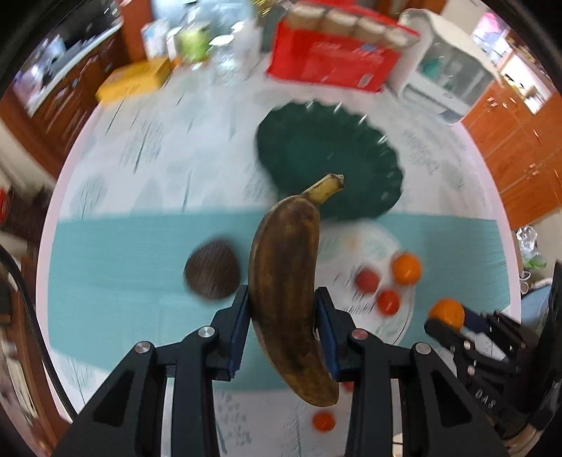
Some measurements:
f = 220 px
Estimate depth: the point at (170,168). Approx. 29 cm.
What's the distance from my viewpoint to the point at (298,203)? Approx. 10 cm.
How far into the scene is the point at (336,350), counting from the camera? Approx. 7 cm.
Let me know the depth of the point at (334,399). Approx. 11 cm.
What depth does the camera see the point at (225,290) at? Approx. 21 cm.
